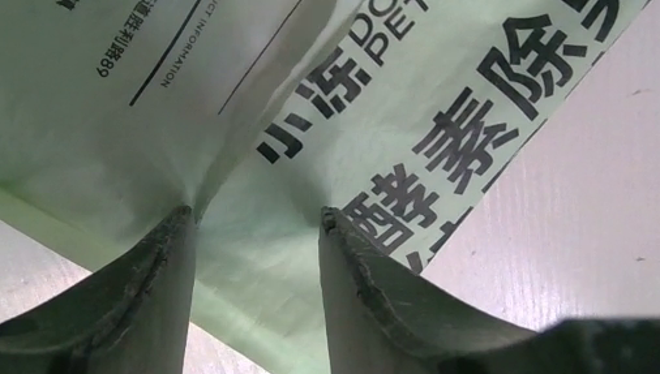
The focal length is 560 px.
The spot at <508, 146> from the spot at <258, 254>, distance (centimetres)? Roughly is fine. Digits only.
8
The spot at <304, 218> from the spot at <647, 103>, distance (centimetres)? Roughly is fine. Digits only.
12
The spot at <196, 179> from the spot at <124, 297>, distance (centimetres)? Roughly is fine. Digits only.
6
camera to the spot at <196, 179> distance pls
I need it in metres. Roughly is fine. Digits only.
0.14
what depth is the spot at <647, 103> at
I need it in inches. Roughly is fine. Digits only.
7
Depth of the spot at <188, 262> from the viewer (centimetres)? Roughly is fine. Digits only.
13
